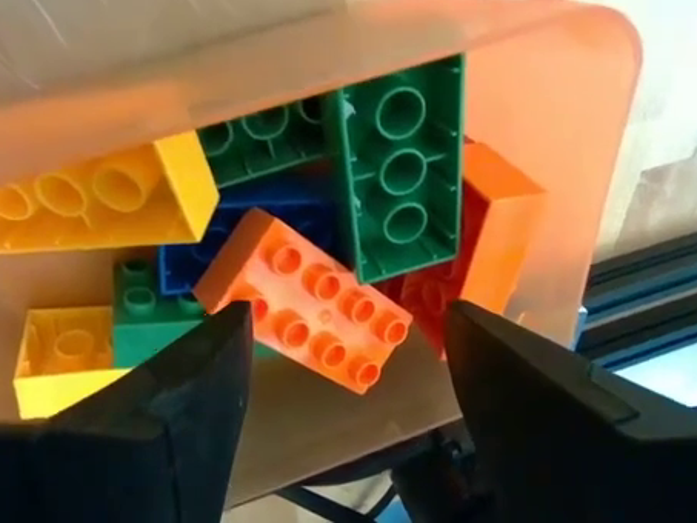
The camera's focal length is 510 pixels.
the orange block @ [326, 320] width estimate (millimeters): 31
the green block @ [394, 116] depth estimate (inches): 5
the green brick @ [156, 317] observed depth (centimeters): 15
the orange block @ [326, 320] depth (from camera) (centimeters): 15
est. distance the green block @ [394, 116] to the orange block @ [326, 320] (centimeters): 6
